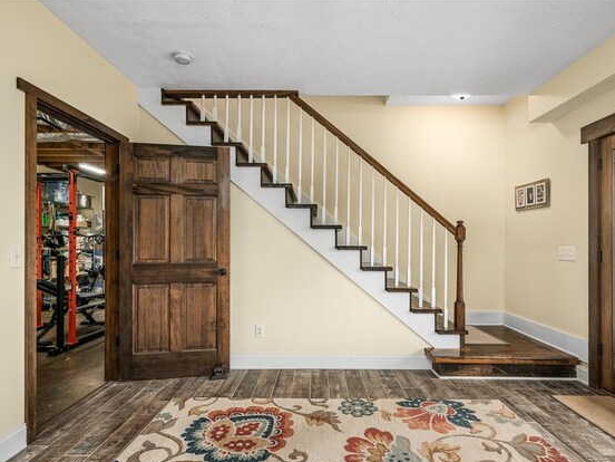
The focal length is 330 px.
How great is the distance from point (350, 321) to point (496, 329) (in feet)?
6.75

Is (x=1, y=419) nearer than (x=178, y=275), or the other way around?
(x=1, y=419)

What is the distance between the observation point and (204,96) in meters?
3.60

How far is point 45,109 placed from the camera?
99.1 inches

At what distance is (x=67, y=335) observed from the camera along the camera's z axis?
471 centimetres

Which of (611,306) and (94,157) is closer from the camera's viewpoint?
(611,306)

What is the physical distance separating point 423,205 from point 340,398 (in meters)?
2.00

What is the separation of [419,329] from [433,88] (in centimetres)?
253

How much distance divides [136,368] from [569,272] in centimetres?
437

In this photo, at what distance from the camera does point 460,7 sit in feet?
7.23

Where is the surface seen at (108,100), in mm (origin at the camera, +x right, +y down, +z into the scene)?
(-1813, -1186, 3118)

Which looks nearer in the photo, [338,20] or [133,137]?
[338,20]

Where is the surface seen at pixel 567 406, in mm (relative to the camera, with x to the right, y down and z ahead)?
(2110, 1422, 2612)

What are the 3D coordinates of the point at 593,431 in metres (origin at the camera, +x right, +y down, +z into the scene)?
(2.03, 1.42, 2.28)

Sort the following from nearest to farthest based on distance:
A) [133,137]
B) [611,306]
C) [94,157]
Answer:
[611,306]
[133,137]
[94,157]

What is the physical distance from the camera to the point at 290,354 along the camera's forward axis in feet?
11.5

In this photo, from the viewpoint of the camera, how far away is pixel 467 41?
260 centimetres

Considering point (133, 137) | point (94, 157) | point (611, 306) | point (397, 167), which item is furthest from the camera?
point (94, 157)

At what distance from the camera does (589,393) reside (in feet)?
9.27

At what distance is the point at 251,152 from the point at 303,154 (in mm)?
933

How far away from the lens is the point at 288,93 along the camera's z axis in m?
3.55

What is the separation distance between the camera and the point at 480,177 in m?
4.45

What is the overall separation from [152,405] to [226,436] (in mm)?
853
